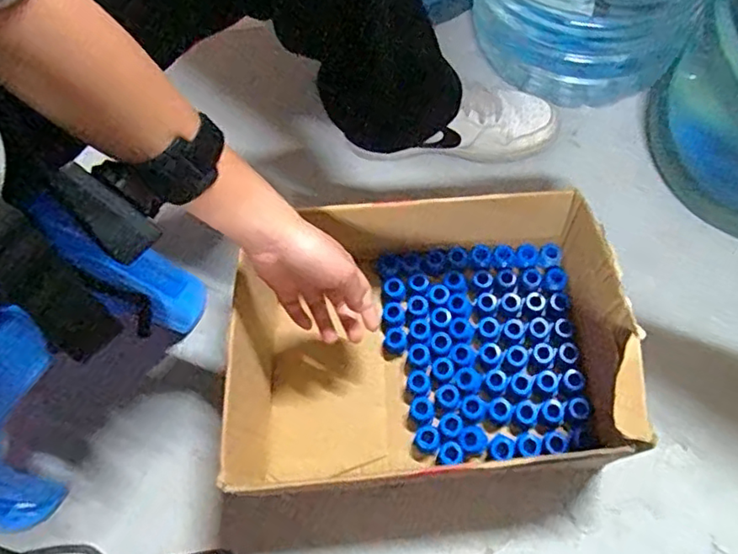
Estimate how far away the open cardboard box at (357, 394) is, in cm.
52.6
